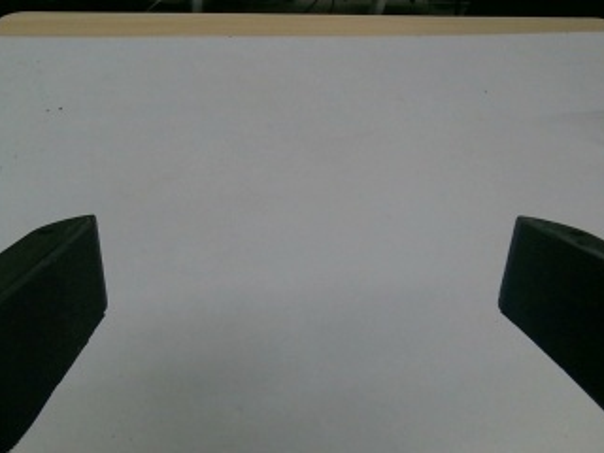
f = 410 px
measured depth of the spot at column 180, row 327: 18 centimetres
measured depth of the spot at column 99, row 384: 16 centimetres
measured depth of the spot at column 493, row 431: 18 centimetres
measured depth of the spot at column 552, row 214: 28 centimetres
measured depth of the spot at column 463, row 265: 24 centimetres
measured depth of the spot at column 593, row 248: 8 centimetres
